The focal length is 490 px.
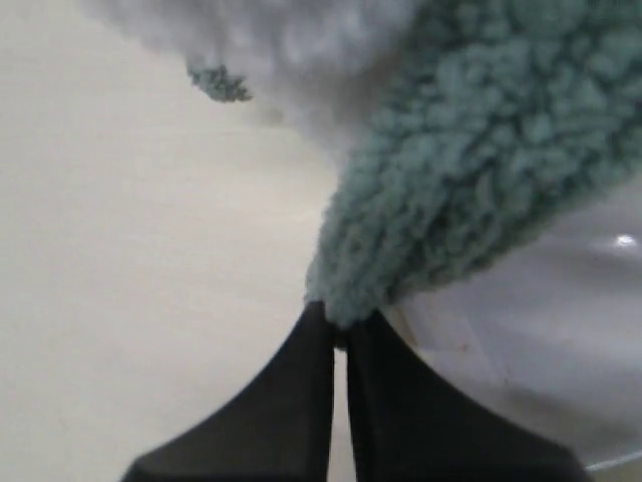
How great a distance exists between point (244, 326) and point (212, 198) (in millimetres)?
59

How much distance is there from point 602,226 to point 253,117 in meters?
0.139

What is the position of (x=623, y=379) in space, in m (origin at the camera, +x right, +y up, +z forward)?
(0.086, -0.045, 0.142)

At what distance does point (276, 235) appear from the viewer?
203 millimetres

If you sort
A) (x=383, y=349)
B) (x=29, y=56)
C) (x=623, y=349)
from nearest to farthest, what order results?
(x=383, y=349) < (x=623, y=349) < (x=29, y=56)

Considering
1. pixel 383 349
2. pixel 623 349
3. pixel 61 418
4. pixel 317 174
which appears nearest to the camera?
pixel 383 349

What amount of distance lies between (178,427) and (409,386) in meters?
0.172

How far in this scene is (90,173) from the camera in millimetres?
263

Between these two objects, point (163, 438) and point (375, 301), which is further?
point (163, 438)

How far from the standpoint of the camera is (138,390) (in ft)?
0.755

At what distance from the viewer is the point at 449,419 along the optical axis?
0.215ft

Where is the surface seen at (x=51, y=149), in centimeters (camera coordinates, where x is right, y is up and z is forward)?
(-15.1, 4.1, 28.1)

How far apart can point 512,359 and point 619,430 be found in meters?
0.033

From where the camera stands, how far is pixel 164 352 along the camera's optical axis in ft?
0.740

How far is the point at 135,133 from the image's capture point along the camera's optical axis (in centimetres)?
25.0

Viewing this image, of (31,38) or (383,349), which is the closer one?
(383,349)

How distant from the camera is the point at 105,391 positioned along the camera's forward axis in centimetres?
24.1

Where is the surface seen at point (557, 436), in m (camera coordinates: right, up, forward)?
(0.070, -0.064, 0.148)

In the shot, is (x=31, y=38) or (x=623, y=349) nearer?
(x=623, y=349)

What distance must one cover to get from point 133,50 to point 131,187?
0.235 ft

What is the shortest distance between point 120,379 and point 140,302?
3.7 centimetres

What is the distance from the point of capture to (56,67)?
28.7 cm

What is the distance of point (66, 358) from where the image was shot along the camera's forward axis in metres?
0.256
